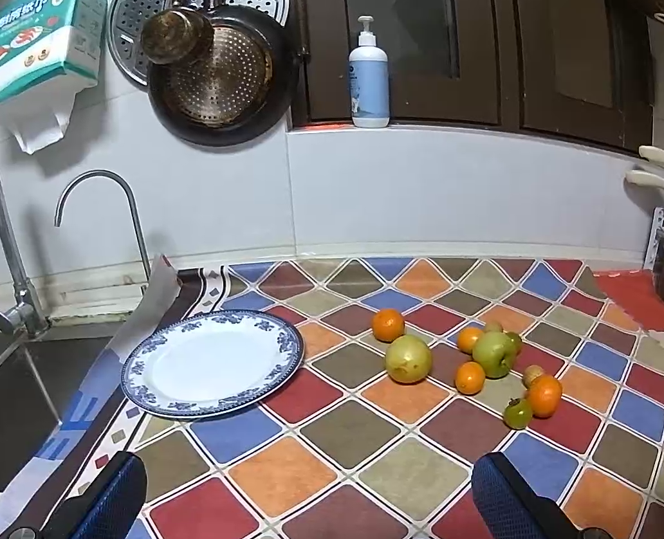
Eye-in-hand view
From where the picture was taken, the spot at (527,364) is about 41.6 cm away.
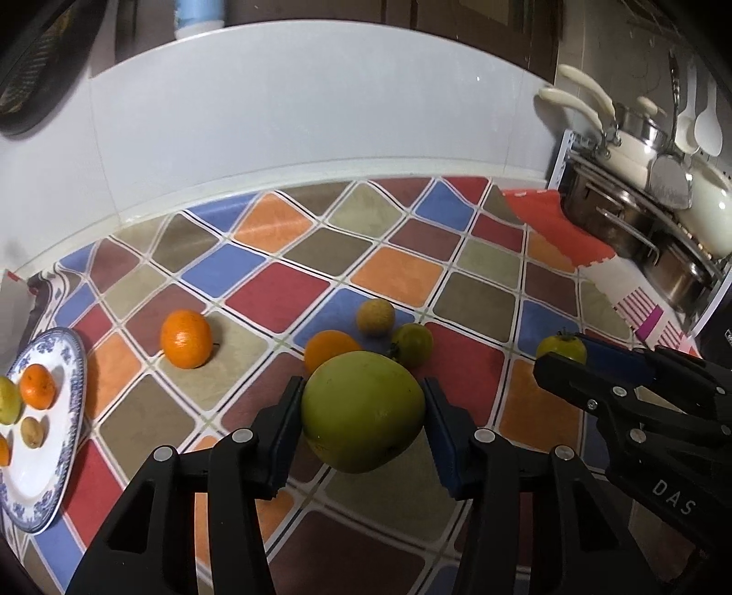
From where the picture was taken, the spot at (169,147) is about 21.6 cm away.
